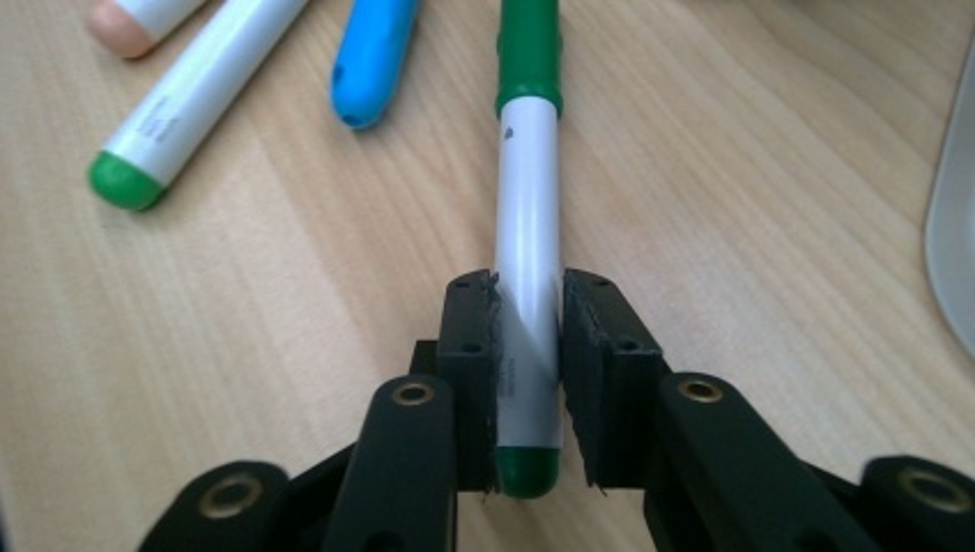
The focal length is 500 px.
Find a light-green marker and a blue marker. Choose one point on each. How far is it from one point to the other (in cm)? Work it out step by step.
Light-green marker: pixel (173, 113), depth ≈ 12.1 cm
Blue marker: pixel (375, 63), depth ≈ 12.6 cm
Gap in the image plane ≈ 5.1 cm
Depth gap = 12.6 − 12.1 = 0.5 cm
Straight-line distance = √(gap in the image plane² + depth gap²) = √(5.1² + 0.5²) = 5.1 cm
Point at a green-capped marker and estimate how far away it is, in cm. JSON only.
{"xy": [527, 231], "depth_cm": 9.8}
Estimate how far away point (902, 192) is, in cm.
13.2
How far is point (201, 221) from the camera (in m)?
0.13
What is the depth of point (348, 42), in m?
0.13
